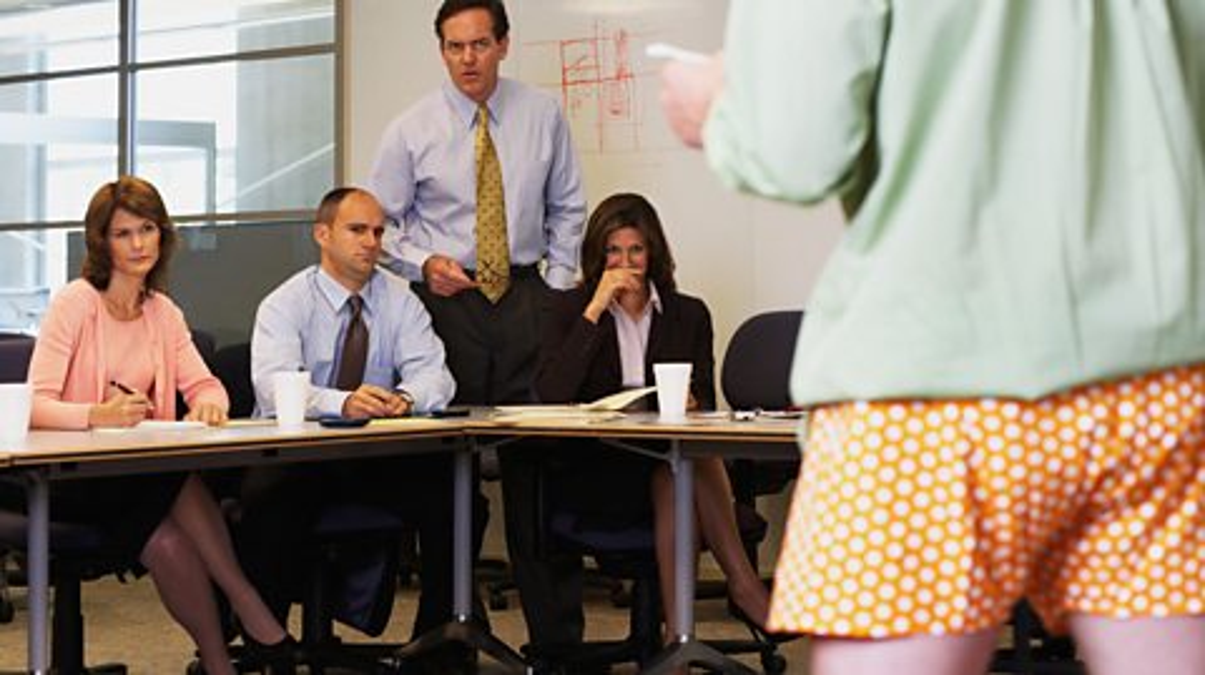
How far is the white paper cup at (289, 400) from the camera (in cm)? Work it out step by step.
Opposite edges: (290, 370), (293, 430)
Physical span: about 12.6 cm
Apparent span = sqrt((293 - 290)^2 + (430 - 370)^2) = 60 px
Focal length: about 1740 px
Distance = focal length * physical span / apparent span = 1740 * 12.6 / 60 = 365.4 cm
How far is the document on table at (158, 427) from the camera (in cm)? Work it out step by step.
Opposite edges: (95, 429), (208, 425)
Physical span: about 23.8 cm
Apparent span = sqrt((208 - 95)^2 + (429 - 425)^2) = 113 px
Distance = focal length * physical span / apparent span = 1740 * 23.8 / 113 = 366.5 cm
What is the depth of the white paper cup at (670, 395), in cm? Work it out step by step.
Opposite edges: (673, 362), (673, 421)
Physical span: about 12.8 cm
Apparent span = 421 - 362 = 59 px
Distance = focal length * physical span / apparent span = 1740 * 12.8 / 59 = 377.5 cm
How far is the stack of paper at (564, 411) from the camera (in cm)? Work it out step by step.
Opposite edges: (492, 415), (654, 392)
Physical span: about 37.9 cm
Apparent span = sqrt((654 - 492)^2 + (415 - 392)^2) = 164 px
Distance = focal length * physical span / apparent span = 1740 * 37.9 / 164 = 402.1 cm
